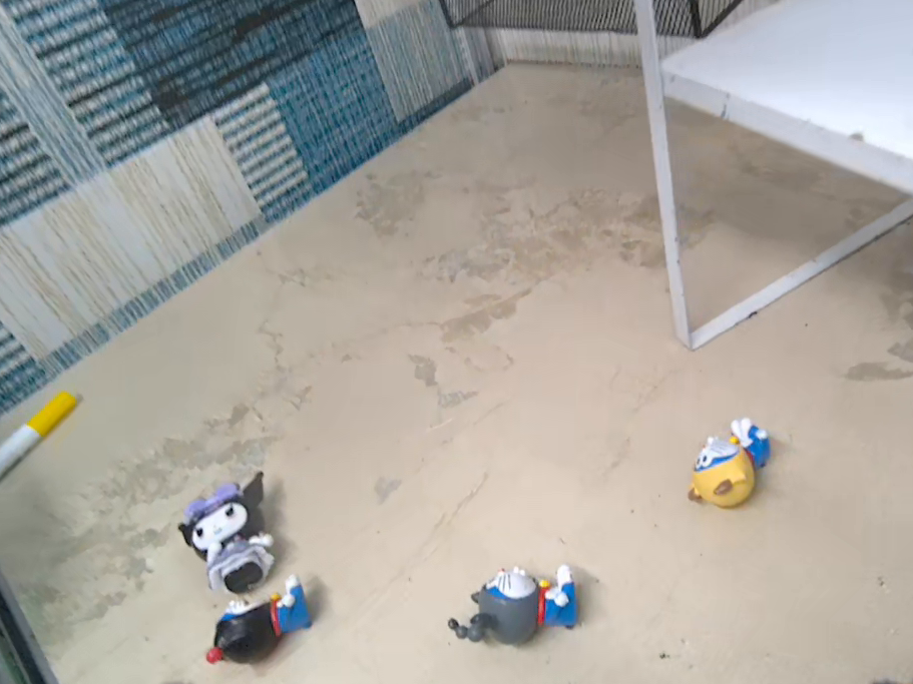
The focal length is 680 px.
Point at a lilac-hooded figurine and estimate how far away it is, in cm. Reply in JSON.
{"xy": [224, 534], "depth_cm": 36.4}
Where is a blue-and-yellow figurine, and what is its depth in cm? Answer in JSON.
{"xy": [733, 459], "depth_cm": 31.4}
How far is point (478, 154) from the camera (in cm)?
69.7
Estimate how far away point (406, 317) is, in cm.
51.6
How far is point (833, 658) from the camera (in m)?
0.269
